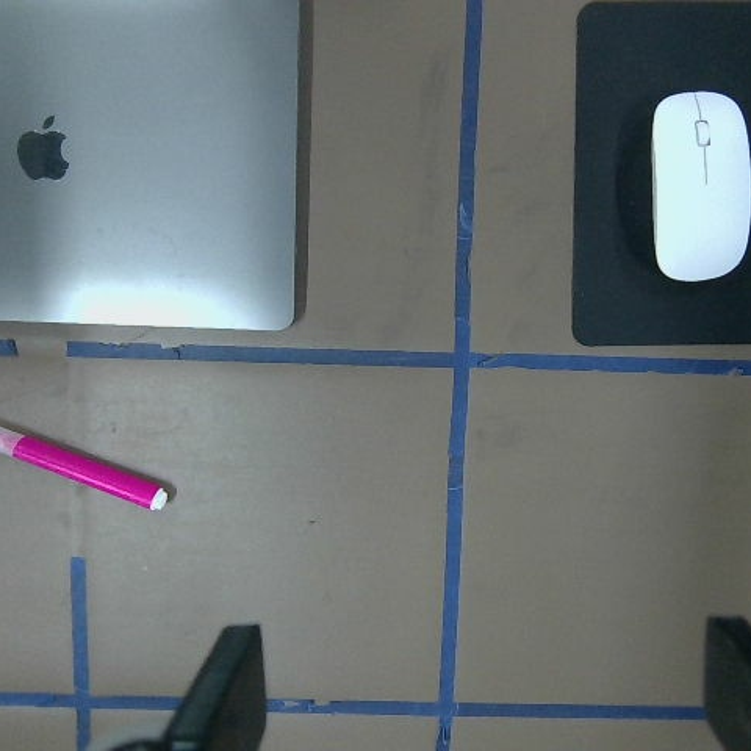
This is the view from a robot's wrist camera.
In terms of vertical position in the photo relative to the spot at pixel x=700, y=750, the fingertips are further up.
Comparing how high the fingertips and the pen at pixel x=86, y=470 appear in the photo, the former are lower.
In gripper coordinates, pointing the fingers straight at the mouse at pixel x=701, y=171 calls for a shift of 15.1 centimetres to the right and 14.8 centimetres up.
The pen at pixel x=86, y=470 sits 37.6 centimetres from the gripper's fingertips.
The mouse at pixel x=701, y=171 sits 35.8 centimetres from the gripper's fingertips.
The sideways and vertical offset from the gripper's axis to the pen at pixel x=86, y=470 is 22.7 centimetres to the left and 3.5 centimetres down.
